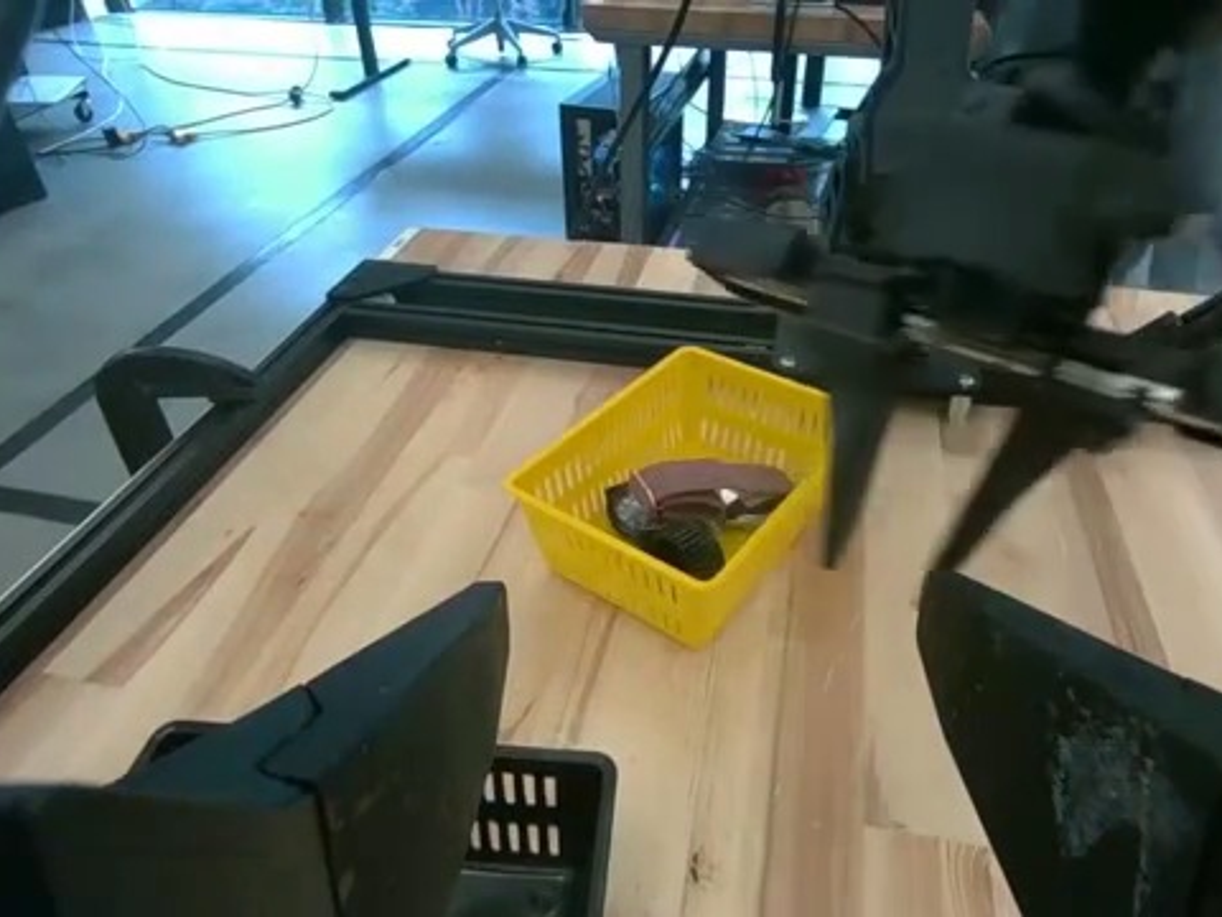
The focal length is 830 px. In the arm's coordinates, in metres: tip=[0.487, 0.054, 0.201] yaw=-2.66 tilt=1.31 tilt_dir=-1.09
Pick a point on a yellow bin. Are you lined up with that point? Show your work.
Yellow bin: pixel (709, 408)
Where the gripper would land, going straight down: below the image
Error right in the image ≈ 0.021 m
Error up in the image ≈ 0.320 m
Image right, in the arm's axes = (cos(yaw), sin(yaw)) = (cos(-2.66), sin(-2.66)) = (-0.886, -0.463)
Image up, in the arm's axes = (-sin(yaw), cos(yaw)) = (0.463, -0.886)
Move = error right · image right + error up · image up = 0.021 · (-0.886, -0.463) + 0.320 · (0.463, -0.886) = (0.130, -0.293) m
Goal = tip + move = (0.487, 0.054) + (0.130, -0.293) = (0.617, -0.239) m
Length of the move = √(0.130² + (-0.293)²) = 0.321 m
Lined up (within 0.02 m)? 0.321 ≥ 0.02, so no
